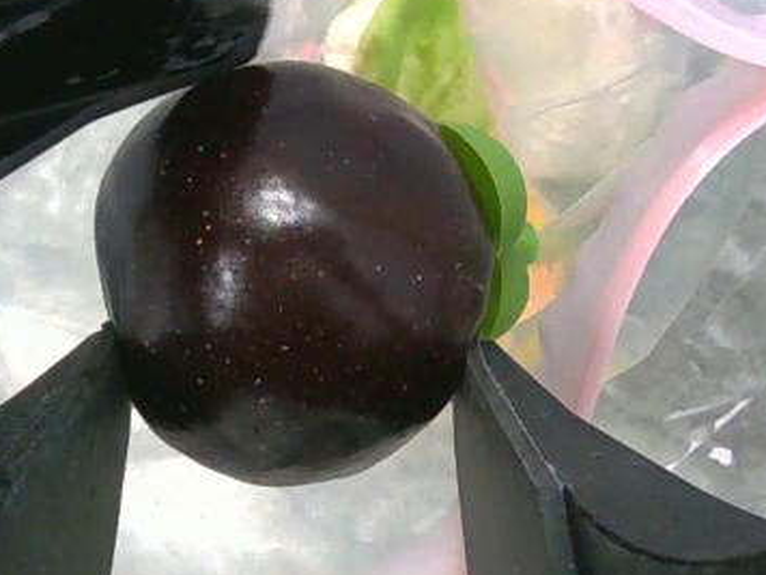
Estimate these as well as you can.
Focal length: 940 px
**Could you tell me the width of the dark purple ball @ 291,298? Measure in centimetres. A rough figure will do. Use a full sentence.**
The breadth of the dark purple ball @ 291,298 is about 6 centimetres.

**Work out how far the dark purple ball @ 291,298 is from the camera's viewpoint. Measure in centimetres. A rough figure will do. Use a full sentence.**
From the lens, the dark purple ball @ 291,298 is about 12 centimetres away.

